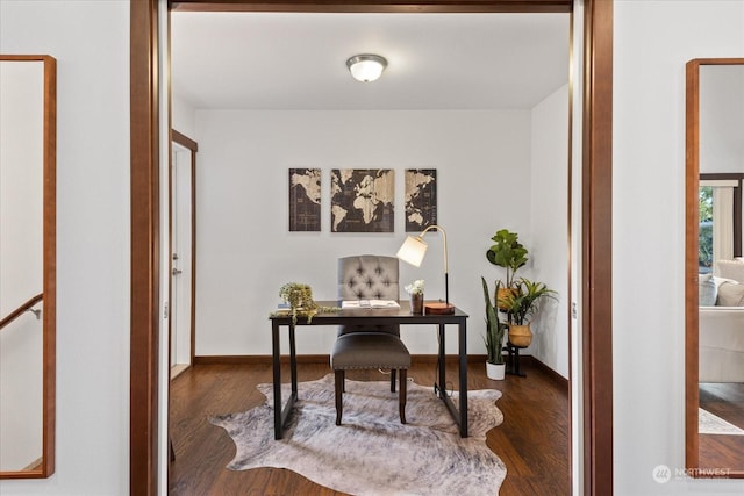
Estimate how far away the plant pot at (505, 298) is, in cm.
389.8
